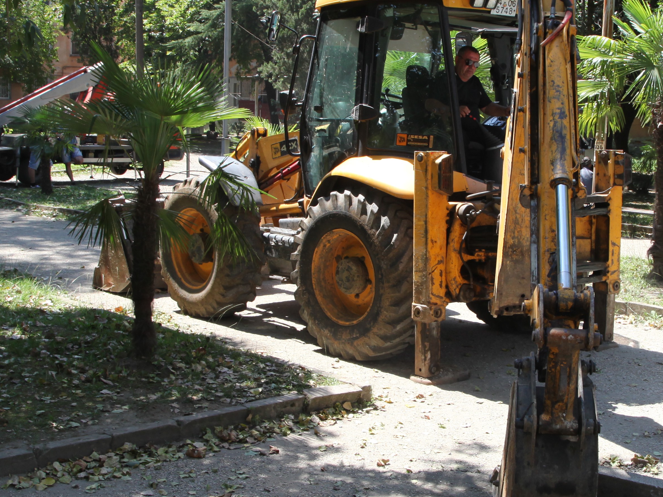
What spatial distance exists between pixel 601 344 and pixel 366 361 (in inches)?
85.2

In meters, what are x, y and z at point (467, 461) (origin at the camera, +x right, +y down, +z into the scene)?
(0.88, 1.38, 6.58)

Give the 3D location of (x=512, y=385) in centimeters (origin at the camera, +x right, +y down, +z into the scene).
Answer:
(122, 92, 678)

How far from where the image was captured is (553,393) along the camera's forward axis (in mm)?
4699

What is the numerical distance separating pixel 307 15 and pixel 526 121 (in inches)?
1108

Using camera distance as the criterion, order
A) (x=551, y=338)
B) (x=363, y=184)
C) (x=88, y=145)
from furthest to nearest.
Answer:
(x=88, y=145) → (x=363, y=184) → (x=551, y=338)

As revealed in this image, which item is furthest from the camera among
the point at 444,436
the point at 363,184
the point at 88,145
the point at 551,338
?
the point at 88,145

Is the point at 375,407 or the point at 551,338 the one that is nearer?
the point at 551,338

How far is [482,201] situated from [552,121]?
106 inches

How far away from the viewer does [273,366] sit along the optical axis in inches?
328

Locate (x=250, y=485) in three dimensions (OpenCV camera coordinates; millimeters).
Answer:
(-477, 1405, 6128)

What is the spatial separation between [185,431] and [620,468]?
2820 mm

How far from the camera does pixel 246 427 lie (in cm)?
715

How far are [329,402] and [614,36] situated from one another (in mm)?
14365

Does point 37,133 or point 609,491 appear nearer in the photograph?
point 609,491

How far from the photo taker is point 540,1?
599cm

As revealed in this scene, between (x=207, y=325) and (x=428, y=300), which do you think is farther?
(x=207, y=325)

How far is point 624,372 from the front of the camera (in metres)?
8.79

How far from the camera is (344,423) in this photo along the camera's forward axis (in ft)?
24.2

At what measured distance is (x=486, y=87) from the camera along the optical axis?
941cm

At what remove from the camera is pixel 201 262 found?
10693mm

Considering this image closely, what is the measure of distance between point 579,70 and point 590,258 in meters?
3.91

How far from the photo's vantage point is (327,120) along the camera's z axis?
31.6 ft
